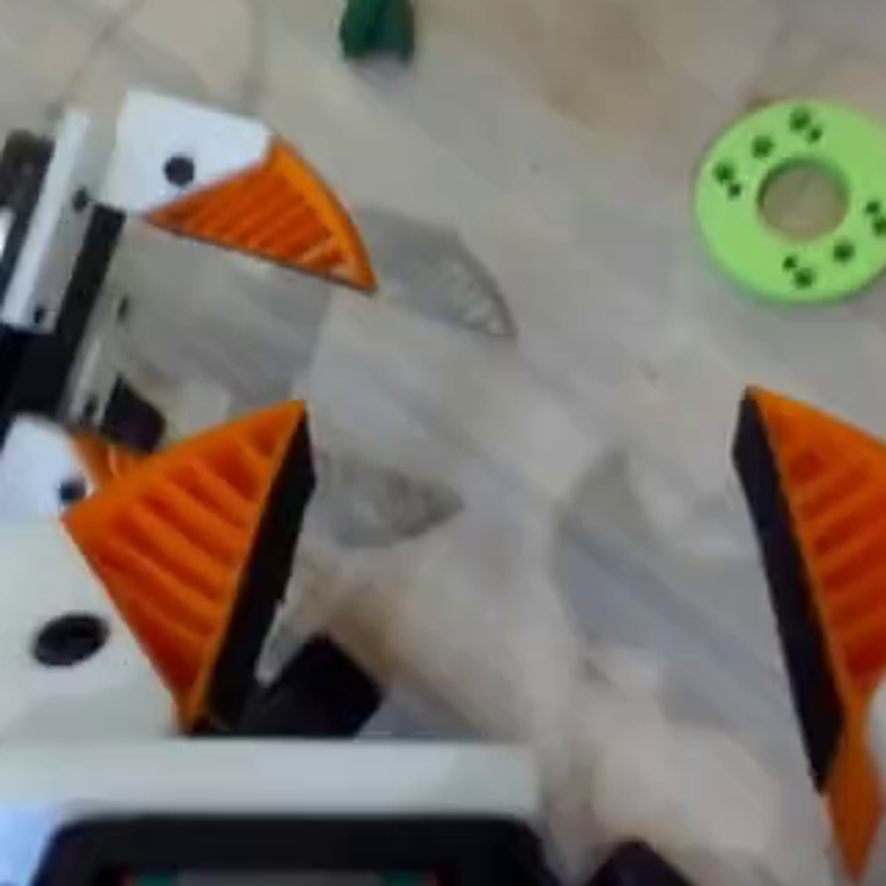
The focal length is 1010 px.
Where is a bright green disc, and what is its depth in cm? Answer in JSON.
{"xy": [796, 269], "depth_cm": 43.0}
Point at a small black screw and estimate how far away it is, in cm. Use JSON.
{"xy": [73, 636], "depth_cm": 16.7}
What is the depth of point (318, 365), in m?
0.50
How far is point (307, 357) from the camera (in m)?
0.50
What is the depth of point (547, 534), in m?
0.47
